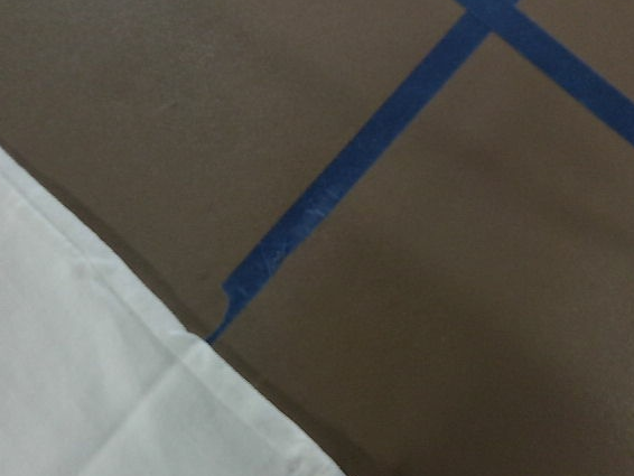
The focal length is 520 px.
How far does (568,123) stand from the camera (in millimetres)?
157

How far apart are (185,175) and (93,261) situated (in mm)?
40

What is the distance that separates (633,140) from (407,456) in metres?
0.115

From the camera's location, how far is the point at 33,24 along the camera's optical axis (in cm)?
17.1

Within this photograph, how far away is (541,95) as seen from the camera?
0.159 m

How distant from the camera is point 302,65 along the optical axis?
164mm

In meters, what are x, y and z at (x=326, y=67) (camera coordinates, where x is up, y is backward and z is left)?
(0.054, -0.164, -0.003)

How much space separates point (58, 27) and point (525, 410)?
0.626ft

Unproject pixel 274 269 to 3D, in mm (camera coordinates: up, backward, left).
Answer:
(-10, -159, 13)

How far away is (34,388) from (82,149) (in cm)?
7.7

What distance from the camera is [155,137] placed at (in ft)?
0.543

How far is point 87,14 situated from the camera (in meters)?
0.171

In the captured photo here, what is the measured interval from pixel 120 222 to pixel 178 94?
0.148ft

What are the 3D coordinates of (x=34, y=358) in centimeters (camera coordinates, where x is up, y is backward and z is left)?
(-3.8, -16.0, 8.9)

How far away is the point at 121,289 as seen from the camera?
16.1cm

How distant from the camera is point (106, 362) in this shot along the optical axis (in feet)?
0.521

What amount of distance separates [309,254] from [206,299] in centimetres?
3.5

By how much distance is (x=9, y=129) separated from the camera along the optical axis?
6.65 inches
